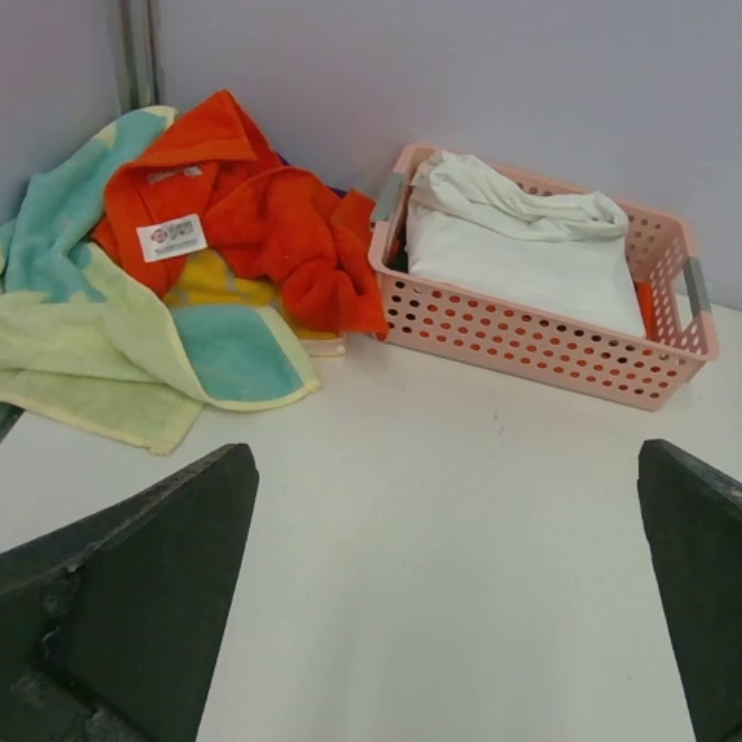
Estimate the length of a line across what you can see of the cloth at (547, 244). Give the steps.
Real size: about 21.4 cm
Edge pixels: (408, 206), (627, 266)
Size in pixels = sqrt((627 - 408)^2 + (266 - 206)^2) = 227 px
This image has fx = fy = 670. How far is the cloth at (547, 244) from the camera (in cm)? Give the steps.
Depth = focal length * real size / size in pixels = 670 * 21.4 / 227 = 63.2 cm
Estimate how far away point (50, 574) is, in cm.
7.7
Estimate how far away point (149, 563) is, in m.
0.10
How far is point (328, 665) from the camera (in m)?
0.39
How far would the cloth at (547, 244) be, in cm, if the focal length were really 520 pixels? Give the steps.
Depth = focal length * real size / size in pixels = 520 * 21.4 / 227 = 49.0 cm
